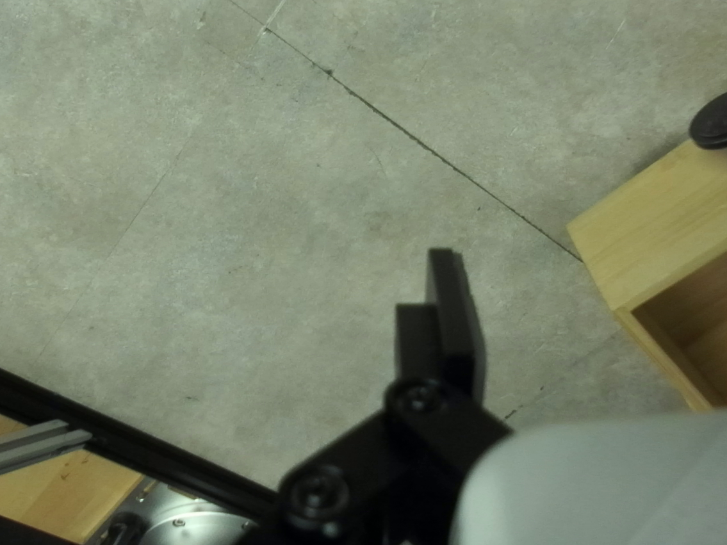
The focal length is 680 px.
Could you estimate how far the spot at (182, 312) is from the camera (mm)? 453
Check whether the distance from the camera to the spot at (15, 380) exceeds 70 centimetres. No.
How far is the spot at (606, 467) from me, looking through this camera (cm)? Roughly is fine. 8
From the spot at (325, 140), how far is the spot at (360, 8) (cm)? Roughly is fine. 8
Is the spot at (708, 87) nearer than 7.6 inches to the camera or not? No.
